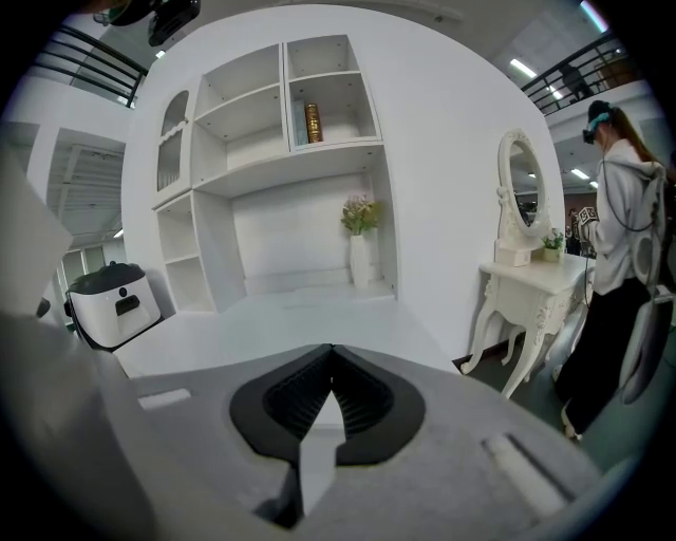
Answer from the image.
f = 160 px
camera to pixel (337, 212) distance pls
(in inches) About 27.4 inches.
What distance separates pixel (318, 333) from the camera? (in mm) About 402 millimetres.
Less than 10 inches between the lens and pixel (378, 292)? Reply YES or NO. NO.
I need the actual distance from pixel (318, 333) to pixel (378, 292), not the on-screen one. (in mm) About 288 millimetres.
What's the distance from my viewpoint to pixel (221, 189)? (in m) About 0.538 metres.
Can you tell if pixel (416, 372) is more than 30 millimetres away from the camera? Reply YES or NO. YES.
